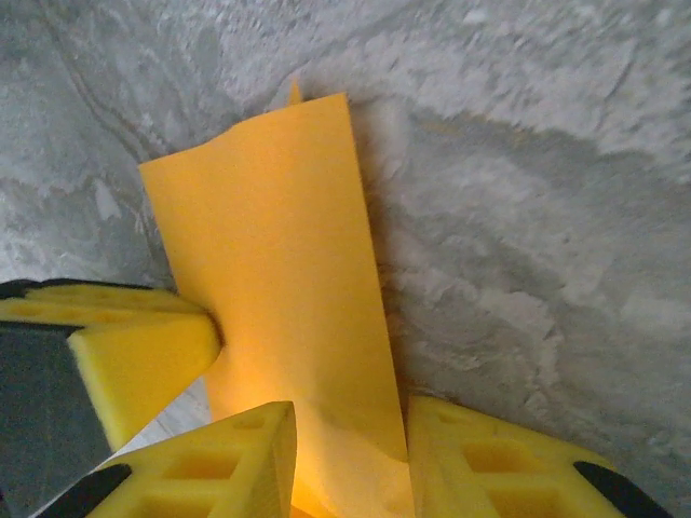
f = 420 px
**Question:** What distance is the spot at pixel [147, 300] from the camera at, in m? Number only.
**Answer:** 0.142

**Question:** For this image, determine the depth of the spot at pixel [192, 419]. Report lengths in m. Number only.
**Answer:** 0.182

**Question:** Pick the farther one: the spot at pixel [555, 448] or the spot at pixel [140, 329].
**Answer:** spot at pixel [140, 329]

**Question:** Is the spot at pixel [459, 23] out past 0.04 m from the camera?
**Answer:** Yes.

**Question:** For my depth test, please say which of the spot at pixel [81, 40] and the spot at pixel [105, 330] is the farther object.
**Answer:** spot at pixel [81, 40]

